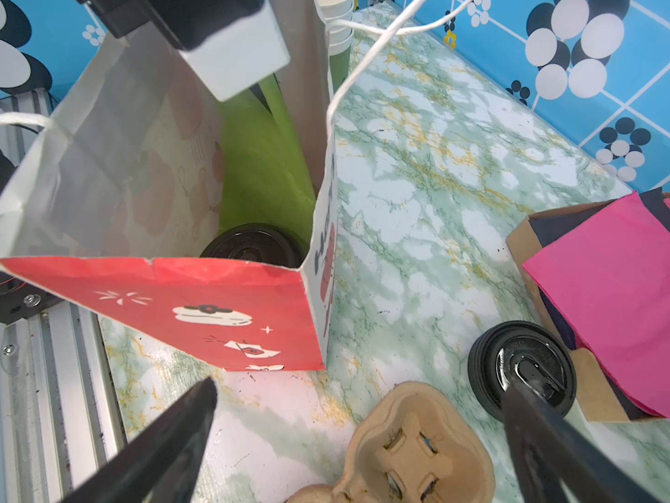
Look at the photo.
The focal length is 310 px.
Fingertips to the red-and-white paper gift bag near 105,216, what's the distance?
16.6 cm.
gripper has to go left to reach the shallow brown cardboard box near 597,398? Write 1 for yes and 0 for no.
0
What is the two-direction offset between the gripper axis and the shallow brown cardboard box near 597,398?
Right: 23.7 cm / down: 19.5 cm.
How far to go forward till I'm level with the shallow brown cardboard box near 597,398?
13.2 cm.
